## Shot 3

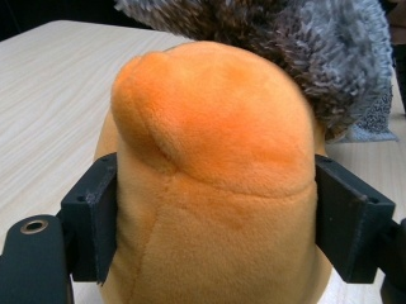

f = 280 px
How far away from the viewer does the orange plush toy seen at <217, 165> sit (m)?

0.068

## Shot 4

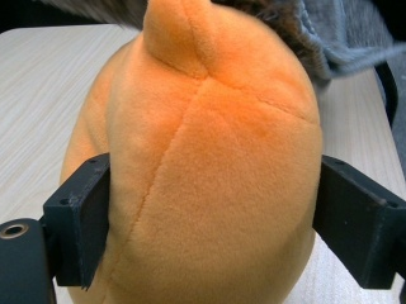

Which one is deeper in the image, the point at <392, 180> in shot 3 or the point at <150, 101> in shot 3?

point at <392, 180> in shot 3

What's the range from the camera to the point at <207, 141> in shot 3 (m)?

0.067

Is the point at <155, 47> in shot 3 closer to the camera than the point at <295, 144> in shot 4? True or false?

False

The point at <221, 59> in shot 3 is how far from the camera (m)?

0.071

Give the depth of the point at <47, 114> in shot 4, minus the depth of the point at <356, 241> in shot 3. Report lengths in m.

0.212

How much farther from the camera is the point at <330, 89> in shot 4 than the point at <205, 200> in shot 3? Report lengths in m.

0.190

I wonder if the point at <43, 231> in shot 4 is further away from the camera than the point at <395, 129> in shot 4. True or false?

False

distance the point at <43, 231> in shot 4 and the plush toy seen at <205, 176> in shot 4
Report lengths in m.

0.040

